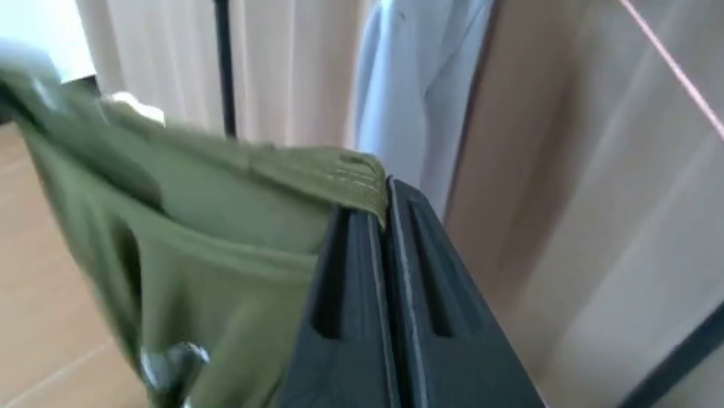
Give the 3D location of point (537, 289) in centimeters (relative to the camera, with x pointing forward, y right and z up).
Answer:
(83.7, 31.3, -15.2)

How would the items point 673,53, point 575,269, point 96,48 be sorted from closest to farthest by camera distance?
point 673,53, point 575,269, point 96,48

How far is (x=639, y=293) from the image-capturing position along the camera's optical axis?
70.7cm

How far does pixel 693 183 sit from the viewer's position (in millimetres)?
592

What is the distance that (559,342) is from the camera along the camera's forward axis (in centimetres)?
86.2

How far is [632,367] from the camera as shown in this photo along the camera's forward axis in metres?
0.786

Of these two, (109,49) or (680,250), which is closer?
(680,250)

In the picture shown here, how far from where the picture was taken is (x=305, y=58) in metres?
0.870

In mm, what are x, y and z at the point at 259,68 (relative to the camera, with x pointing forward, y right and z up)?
(998, -217, 289)

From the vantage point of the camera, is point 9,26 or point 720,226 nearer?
point 720,226

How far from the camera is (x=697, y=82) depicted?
21.37 inches

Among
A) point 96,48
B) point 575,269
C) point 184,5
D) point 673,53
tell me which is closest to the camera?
point 673,53

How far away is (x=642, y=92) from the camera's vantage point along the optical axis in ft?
1.921

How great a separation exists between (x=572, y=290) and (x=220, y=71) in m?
0.841

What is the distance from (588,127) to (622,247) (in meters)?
0.189

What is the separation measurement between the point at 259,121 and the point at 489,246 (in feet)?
1.934

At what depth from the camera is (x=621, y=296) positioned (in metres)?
0.730

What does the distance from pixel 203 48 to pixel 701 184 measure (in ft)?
3.225

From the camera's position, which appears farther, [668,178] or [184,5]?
[184,5]

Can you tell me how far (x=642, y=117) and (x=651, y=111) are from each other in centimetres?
1.2

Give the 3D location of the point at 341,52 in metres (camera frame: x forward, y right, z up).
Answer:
(0.813, -0.035, 0.261)

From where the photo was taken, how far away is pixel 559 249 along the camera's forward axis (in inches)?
30.26

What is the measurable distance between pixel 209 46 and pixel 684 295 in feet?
3.341
